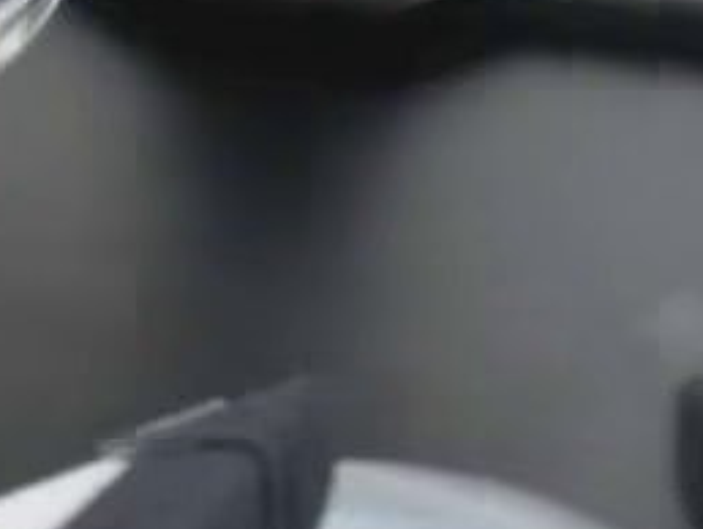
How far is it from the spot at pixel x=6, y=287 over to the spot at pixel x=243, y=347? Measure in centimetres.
about 7.9 centimetres

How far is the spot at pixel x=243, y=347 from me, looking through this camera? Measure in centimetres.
about 56.1 centimetres

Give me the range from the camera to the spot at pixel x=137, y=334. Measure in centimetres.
about 55.9 centimetres

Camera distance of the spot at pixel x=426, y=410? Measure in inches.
about 21.5 inches

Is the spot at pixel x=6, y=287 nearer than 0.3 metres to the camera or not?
nope

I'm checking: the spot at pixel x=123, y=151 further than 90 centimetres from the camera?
nope

